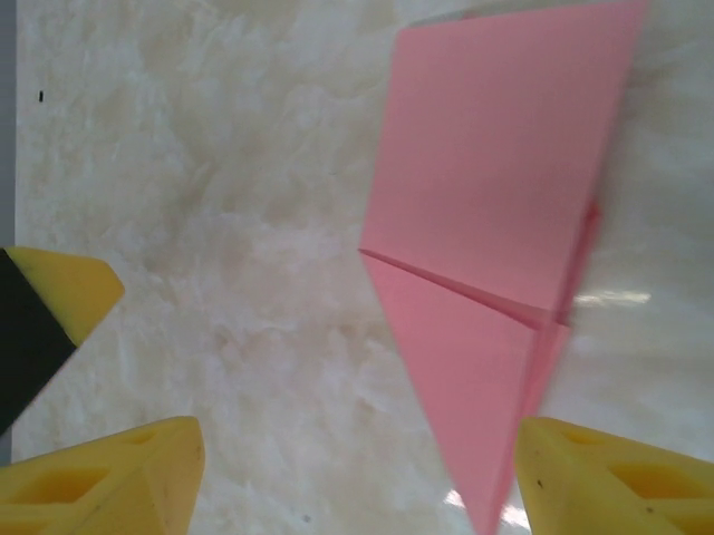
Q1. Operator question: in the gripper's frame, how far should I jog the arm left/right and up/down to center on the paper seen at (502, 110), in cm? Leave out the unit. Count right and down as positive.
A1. [+5.4, -5.6]

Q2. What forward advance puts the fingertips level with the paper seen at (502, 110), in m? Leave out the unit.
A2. 0.105

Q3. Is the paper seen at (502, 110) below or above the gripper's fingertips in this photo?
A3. above

